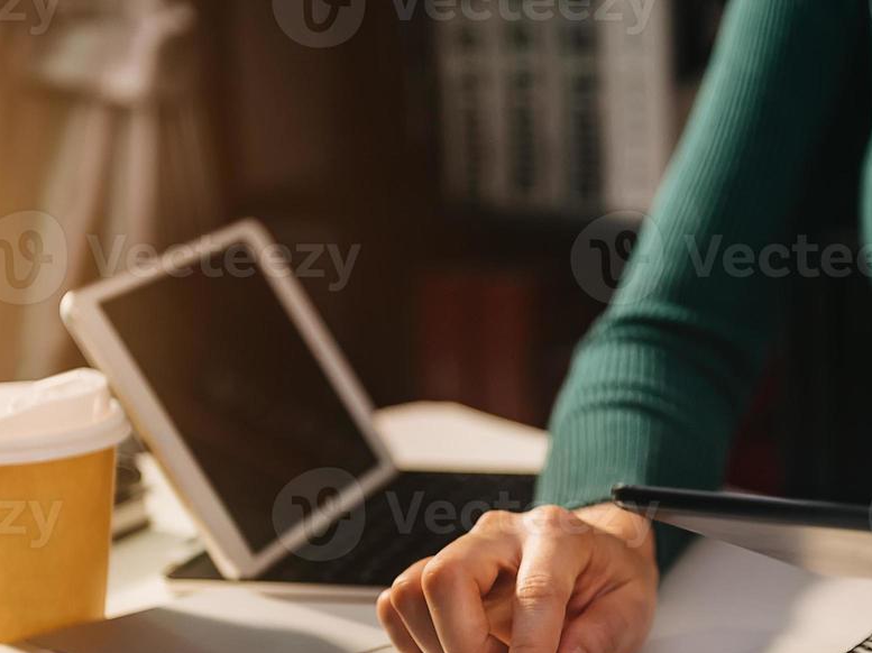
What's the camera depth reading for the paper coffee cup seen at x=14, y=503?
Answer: 35.7 inches
